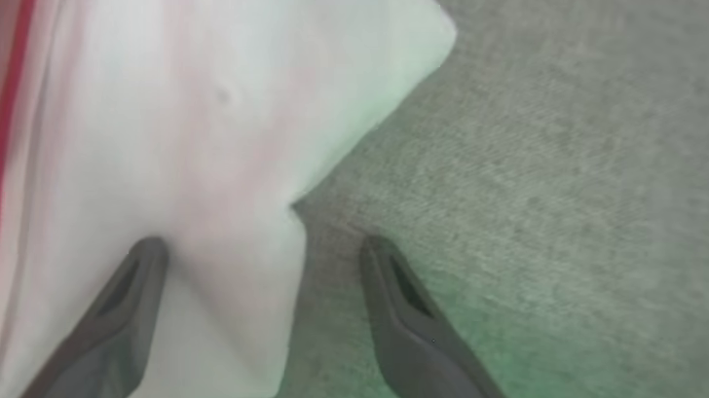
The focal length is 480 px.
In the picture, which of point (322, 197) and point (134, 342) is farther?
point (322, 197)

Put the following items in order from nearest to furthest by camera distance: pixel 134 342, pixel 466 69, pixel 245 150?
pixel 134 342, pixel 245 150, pixel 466 69

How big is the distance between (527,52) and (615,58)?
0.079ft

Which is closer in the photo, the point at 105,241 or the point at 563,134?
the point at 105,241

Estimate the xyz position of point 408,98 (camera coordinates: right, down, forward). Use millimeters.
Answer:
(13, -25, 124)

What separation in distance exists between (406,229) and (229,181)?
0.043 meters

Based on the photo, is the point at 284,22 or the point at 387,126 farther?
the point at 387,126

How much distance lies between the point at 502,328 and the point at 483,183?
33 millimetres

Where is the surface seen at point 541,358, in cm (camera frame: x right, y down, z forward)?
(4.0, 3.5, 11.9)

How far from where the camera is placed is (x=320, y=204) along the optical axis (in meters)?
0.115

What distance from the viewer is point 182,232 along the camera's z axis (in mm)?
100

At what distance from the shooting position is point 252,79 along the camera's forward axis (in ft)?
0.323

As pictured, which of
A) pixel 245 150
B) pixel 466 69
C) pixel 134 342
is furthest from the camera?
pixel 466 69

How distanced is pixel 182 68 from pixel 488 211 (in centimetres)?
7.8

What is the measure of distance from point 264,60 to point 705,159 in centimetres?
11.5

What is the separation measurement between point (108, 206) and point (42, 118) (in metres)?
0.025

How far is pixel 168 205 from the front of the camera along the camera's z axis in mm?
100

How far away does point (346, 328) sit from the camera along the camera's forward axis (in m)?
0.111

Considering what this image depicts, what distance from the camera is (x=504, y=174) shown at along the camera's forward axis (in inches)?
4.93

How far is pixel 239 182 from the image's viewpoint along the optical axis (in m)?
0.100

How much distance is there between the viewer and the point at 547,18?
0.453ft

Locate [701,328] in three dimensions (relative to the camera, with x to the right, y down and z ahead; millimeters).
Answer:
(79, 30, 130)

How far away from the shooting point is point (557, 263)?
12.4cm
